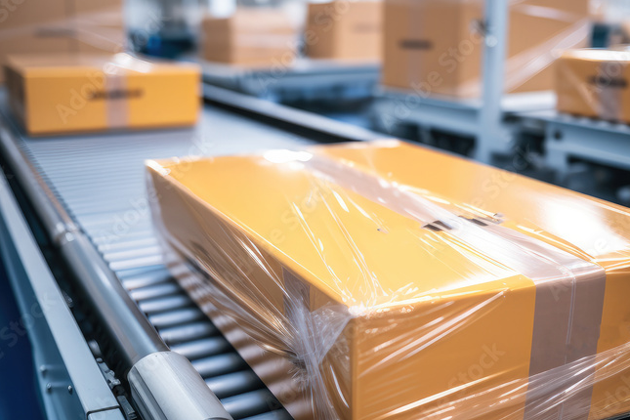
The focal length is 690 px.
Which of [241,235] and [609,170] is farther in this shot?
[609,170]

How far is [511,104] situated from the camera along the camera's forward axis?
12.8ft

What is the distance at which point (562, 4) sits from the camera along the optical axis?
160 inches

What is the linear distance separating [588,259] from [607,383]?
21cm

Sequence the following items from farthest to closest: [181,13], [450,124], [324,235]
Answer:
[181,13] → [450,124] → [324,235]

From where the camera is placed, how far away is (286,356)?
3.80 feet

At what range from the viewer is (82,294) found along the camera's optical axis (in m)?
1.74

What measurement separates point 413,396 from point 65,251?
1.28 metres

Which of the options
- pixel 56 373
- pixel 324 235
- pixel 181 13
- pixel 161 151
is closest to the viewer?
pixel 324 235

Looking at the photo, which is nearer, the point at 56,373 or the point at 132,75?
the point at 56,373

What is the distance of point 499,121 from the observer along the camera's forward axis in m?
3.76

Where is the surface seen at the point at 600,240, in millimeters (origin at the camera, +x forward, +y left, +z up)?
(1138, -483, -52)

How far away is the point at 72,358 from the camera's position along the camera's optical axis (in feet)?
4.54

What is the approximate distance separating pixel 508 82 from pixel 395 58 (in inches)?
32.4

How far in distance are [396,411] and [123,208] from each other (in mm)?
1789

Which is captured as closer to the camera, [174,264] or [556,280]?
[556,280]

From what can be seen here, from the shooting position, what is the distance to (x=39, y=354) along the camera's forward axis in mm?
2021

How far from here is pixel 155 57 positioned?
1369cm

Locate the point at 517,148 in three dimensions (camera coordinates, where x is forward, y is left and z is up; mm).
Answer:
(3768, -1121, 339)

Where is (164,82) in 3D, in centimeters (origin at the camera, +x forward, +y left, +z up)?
(388, 81, 69)

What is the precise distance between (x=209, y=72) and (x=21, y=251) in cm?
567

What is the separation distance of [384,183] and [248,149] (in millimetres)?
1877

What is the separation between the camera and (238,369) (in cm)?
146
